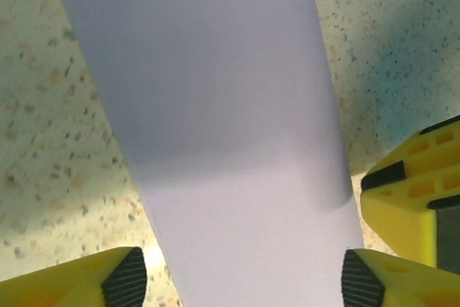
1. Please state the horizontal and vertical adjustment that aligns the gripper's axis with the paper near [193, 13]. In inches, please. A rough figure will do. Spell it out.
Left: one inch and up: two inches
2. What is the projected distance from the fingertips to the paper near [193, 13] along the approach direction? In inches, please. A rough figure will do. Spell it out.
Three inches
